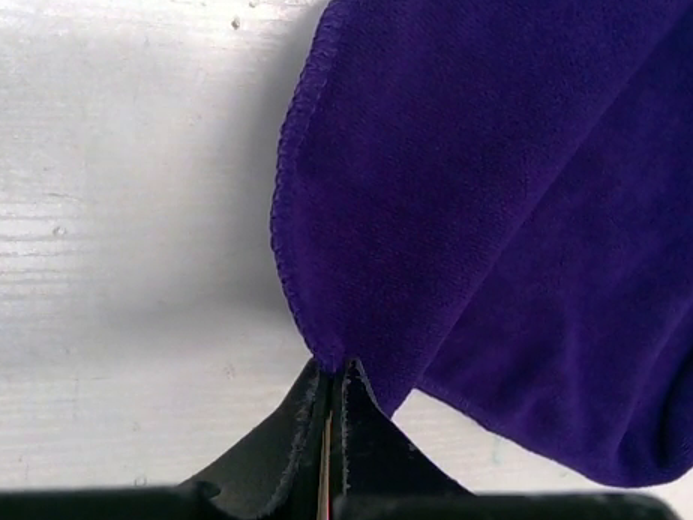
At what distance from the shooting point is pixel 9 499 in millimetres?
34

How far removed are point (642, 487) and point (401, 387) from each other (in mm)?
167

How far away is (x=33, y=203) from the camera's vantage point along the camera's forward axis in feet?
0.511

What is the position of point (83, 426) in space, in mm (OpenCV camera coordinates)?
(-80, 51, 179)

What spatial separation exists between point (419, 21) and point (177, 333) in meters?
0.115

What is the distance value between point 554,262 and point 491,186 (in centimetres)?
4.6

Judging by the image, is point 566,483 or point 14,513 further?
point 566,483

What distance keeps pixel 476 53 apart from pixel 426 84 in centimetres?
1.7

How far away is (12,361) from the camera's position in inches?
6.58

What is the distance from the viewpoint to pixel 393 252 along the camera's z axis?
0.579 feet

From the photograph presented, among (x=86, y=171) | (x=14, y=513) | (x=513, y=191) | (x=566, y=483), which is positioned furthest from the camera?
(x=566, y=483)

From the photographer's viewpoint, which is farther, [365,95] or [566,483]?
[566,483]

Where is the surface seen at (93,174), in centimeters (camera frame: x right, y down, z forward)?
(-6.7, -2.3, 15.8)

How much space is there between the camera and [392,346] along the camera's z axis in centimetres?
17.7

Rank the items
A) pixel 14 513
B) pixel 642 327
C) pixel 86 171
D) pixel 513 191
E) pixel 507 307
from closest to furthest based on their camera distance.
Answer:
pixel 14 513 → pixel 86 171 → pixel 513 191 → pixel 507 307 → pixel 642 327

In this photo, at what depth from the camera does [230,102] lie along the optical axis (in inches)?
6.37

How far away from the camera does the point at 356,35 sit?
15.8 cm

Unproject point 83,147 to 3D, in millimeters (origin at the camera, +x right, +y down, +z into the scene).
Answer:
(-69, -29, 155)

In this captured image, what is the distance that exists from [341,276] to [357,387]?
5.9 centimetres

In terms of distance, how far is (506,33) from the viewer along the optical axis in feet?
0.552

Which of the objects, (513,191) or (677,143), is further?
(677,143)

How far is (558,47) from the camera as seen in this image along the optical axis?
0.172 m

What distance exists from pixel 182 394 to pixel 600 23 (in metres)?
0.172
